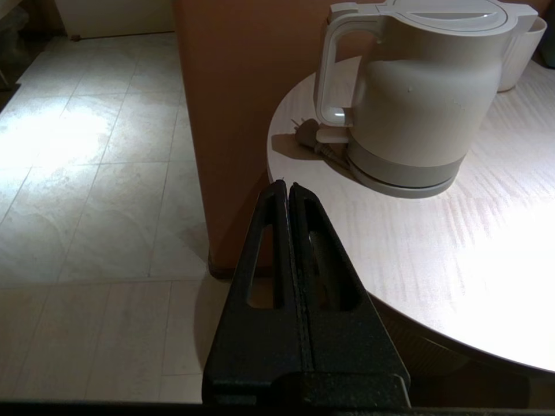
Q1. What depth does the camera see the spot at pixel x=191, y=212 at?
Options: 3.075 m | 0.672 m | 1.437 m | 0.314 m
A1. 1.437 m

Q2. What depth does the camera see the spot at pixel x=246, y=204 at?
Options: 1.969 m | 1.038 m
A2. 1.038 m

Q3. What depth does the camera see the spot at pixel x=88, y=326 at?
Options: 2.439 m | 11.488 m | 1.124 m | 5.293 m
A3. 1.124 m

